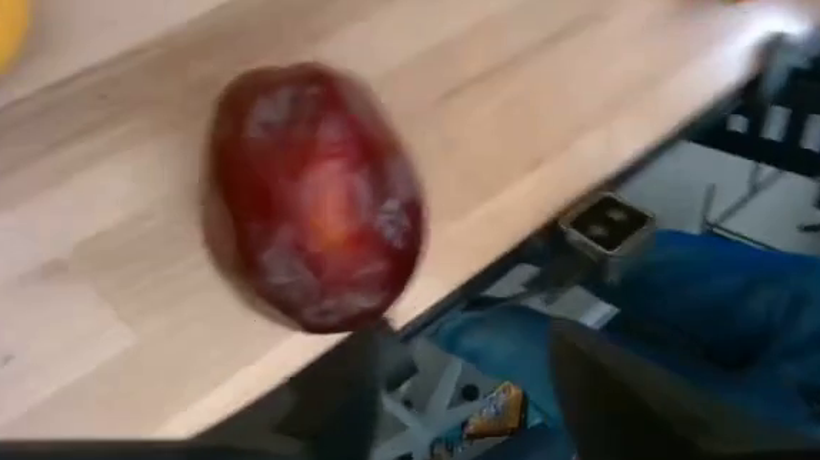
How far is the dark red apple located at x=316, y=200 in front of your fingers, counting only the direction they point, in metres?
0.028 metres.
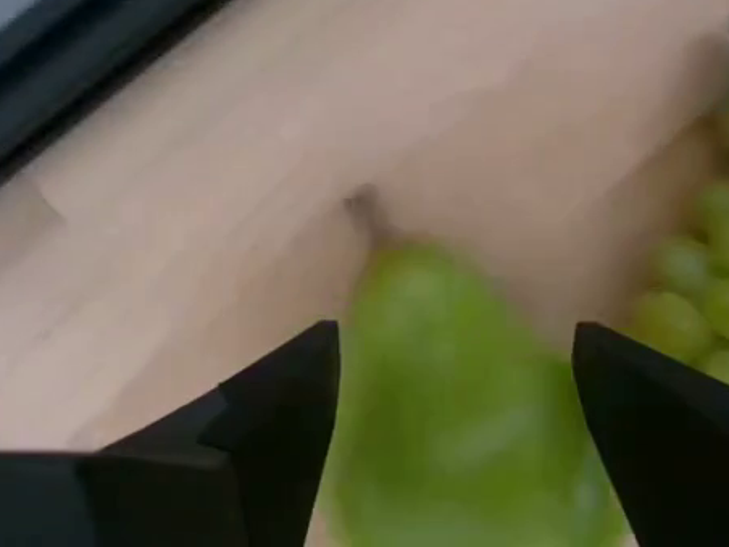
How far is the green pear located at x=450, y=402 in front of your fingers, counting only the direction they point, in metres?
0.010 metres.
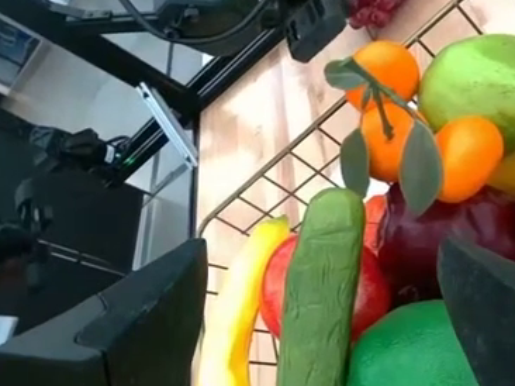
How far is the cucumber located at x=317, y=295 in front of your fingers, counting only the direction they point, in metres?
0.082 metres.
